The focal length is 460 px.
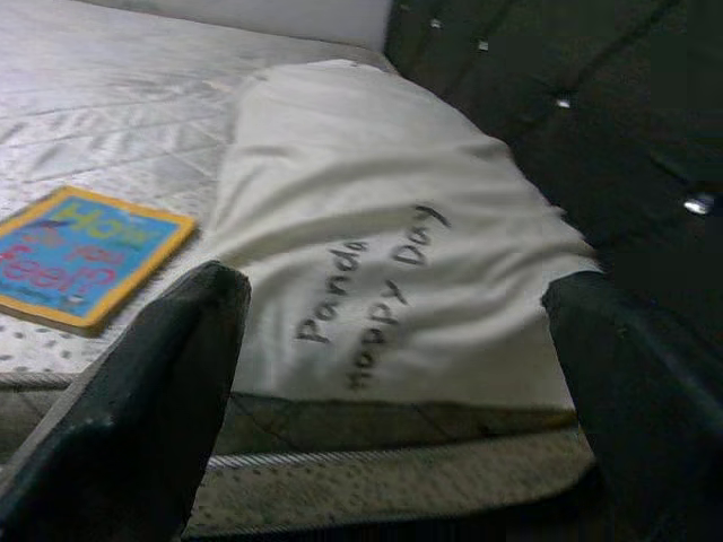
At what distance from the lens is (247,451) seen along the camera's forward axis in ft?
1.30

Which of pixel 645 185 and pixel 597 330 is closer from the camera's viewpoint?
pixel 597 330

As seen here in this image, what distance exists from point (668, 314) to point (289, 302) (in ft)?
0.90

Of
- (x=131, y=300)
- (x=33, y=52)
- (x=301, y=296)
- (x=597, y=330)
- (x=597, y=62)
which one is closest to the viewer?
(x=597, y=330)

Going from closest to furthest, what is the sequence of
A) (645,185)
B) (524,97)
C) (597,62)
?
(645,185) < (597,62) < (524,97)

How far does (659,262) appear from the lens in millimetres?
493

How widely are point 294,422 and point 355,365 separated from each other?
3.69 inches

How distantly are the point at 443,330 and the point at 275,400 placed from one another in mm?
150

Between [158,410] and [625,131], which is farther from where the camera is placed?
[625,131]

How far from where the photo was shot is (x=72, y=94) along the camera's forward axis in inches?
31.27

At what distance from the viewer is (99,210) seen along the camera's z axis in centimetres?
52.7

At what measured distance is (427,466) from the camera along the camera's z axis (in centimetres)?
45.6

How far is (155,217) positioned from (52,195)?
0.397 ft

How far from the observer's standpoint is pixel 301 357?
0.33 metres

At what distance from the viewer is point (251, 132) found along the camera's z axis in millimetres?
483

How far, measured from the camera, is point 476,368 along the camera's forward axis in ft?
1.17

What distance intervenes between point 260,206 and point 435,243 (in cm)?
14.0

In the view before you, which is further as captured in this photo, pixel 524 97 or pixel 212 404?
pixel 524 97

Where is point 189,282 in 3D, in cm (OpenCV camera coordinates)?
(-3.2, 0.3, 8.5)

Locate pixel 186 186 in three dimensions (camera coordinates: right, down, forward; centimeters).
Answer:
(-23.5, -11.0, 61.9)

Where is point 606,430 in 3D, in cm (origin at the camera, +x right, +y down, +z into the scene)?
(4.2, 2.8, 7.9)

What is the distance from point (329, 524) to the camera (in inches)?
20.05

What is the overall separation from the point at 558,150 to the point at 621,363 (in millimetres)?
653
